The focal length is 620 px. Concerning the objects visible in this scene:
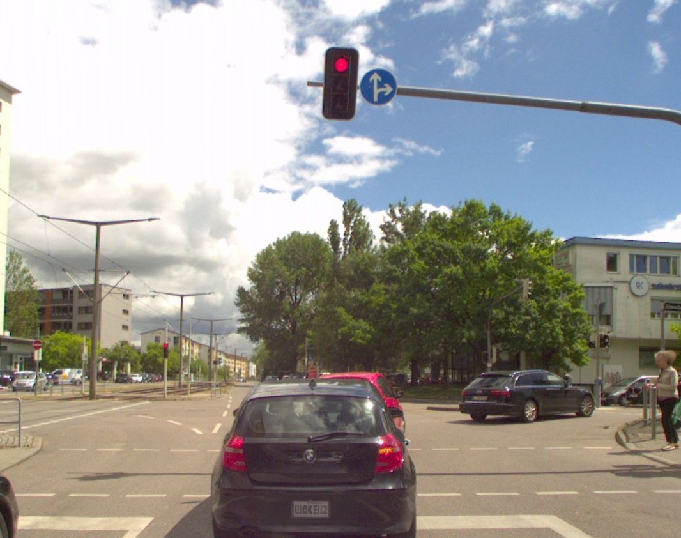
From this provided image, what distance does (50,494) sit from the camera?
669 cm

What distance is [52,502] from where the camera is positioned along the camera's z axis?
6.43 metres

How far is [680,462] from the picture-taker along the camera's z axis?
9.41m

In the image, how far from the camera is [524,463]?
9.58 meters

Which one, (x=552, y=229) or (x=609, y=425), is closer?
(x=609, y=425)

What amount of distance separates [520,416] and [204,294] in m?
49.5

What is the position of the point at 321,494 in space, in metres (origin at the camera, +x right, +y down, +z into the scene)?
(-0.15, 1.67, 4.47)

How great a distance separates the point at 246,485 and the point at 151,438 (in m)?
9.05

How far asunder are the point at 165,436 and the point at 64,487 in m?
5.93

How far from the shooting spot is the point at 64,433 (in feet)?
44.4

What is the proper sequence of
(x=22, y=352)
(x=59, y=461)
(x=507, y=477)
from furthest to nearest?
(x=22, y=352) > (x=59, y=461) > (x=507, y=477)

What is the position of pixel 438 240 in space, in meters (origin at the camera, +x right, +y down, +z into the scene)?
(5.76, -1.52, 39.19)

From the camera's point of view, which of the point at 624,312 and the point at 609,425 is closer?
the point at 609,425

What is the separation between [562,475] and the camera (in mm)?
8570

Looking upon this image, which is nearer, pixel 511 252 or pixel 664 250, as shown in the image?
pixel 511 252

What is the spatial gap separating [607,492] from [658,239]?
140 ft

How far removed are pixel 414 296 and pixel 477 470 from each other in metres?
34.6

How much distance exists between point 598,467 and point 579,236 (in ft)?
123

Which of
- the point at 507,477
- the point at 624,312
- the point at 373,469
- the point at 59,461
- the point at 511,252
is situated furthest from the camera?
the point at 624,312

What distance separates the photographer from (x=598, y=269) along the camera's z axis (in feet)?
146

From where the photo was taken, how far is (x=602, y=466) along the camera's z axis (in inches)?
367

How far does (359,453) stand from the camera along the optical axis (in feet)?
15.3

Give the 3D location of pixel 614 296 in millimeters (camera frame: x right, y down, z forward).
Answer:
(17908, 2085, 43470)
